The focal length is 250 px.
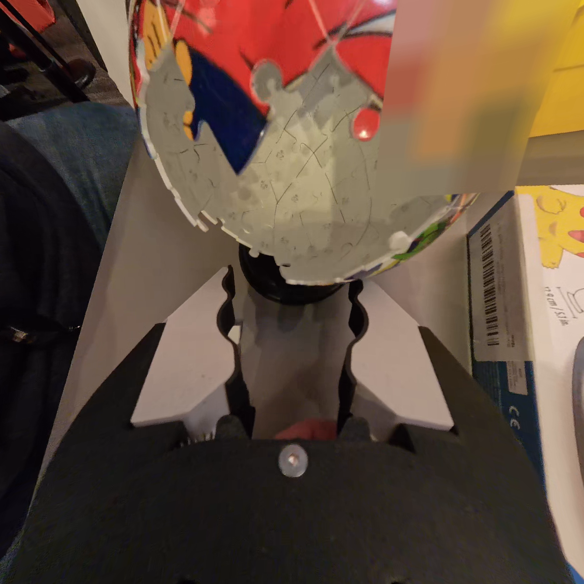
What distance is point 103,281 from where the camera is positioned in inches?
8.05

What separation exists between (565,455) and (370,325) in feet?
0.28

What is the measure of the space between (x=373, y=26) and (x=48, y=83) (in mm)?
2346

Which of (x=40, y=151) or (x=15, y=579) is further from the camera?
(x=40, y=151)

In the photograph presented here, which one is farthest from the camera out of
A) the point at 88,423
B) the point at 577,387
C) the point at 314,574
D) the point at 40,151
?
the point at 40,151

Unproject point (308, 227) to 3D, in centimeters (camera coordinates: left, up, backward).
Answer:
(-0.5, 1.9, -7.2)

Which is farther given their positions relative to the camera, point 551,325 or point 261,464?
point 551,325

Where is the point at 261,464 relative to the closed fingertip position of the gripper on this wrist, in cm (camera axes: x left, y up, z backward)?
(0.7, -4.9, 10.4)

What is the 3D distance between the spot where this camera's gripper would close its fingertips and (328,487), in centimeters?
11.9

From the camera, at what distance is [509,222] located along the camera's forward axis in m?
0.12

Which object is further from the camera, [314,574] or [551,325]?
[551,325]

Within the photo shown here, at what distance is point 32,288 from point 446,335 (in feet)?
0.98

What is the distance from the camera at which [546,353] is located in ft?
0.32

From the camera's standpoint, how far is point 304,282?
87 millimetres

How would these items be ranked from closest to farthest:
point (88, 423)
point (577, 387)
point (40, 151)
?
point (88, 423) < point (577, 387) < point (40, 151)

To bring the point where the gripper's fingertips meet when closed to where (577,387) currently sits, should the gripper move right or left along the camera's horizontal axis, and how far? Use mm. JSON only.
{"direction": "right", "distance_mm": 108}

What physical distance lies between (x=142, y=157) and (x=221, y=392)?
259 mm

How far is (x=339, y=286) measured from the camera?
16.4 cm

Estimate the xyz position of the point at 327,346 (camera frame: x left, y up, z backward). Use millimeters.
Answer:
(-23, -36, -161)

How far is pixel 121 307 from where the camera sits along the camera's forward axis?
0.640 feet

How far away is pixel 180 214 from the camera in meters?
0.21

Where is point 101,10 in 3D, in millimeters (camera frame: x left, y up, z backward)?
(75, 111, -96)

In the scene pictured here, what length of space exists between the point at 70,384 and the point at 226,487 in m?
0.21

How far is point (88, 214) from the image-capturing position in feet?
0.80

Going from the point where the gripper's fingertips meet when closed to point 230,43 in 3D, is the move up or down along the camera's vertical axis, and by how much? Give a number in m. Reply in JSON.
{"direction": "up", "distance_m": 0.029}

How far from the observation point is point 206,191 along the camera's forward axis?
80 millimetres

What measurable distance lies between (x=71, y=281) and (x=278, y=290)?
18.4 centimetres
